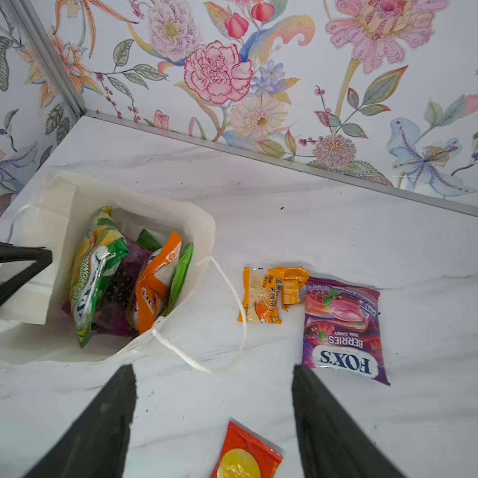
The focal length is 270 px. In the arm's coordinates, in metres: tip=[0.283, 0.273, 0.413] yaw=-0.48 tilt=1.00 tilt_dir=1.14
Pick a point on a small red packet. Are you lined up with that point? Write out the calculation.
Small red packet: pixel (249, 459)
Where the gripper would land if it went straight down: (227, 392)
Error right in the picture ~ 0.029 m
Error up in the picture ~ -0.079 m
Picture right, in the arm's axes = (cos(yaw), sin(yaw)) = (cos(-0.48), sin(-0.48)) = (0.887, -0.462)
Picture up, in the arm's axes = (-sin(yaw), cos(yaw)) = (0.462, 0.887)
Move = error right * picture right + error up * picture up = 0.029 * (0.887, -0.462) + (-0.079) * (0.462, 0.887) = (-0.011, -0.083) m
Target = tip + move = (0.283, 0.273) + (-0.011, -0.083) = (0.272, 0.190) m
Length of the move = sqrt((-0.011)**2 + (-0.083)**2) = 0.084 m
Lined up (within 0.02 m)? 0.084 >= 0.02, so no
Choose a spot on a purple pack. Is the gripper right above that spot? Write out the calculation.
Purple pack: pixel (341, 329)
Where the gripper would land if it went straight down: (227, 392)
Error right in the picture ~ 0.192 m
Error up in the picture ~ 0.080 m
Picture right, in the arm's axes = (cos(yaw), sin(yaw)) = (cos(-0.48), sin(-0.48)) = (0.887, -0.462)
Picture up, in the arm's axes = (-sin(yaw), cos(yaw)) = (0.462, 0.887)
Move = error right * picture right + error up * picture up = 0.192 * (0.887, -0.462) + 0.080 * (0.462, 0.887) = (0.207, -0.018) m
Target = tip + move = (0.283, 0.273) + (0.207, -0.018) = (0.490, 0.255) m
Length of the move = sqrt(0.207**2 + (-0.018)**2) = 0.208 m
Lined up (within 0.02 m)? 0.208 >= 0.02, so no
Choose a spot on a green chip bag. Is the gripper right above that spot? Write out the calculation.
Green chip bag: pixel (102, 251)
Where the gripper would land if it went straight down: (227, 392)
Error right in the picture ~ -0.137 m
Error up in the picture ~ 0.134 m
Picture right, in the arm's axes = (cos(yaw), sin(yaw)) = (cos(-0.48), sin(-0.48)) = (0.887, -0.462)
Picture up, in the arm's axes = (-sin(yaw), cos(yaw)) = (0.462, 0.887)
Move = error right * picture right + error up * picture up = -0.137 * (0.887, -0.462) + 0.134 * (0.462, 0.887) = (-0.060, 0.182) m
Target = tip + move = (0.283, 0.273) + (-0.060, 0.182) = (0.223, 0.455) m
Length of the move = sqrt((-0.060)**2 + 0.182**2) = 0.192 m
Lined up (within 0.02 m)? 0.192 >= 0.02, so no
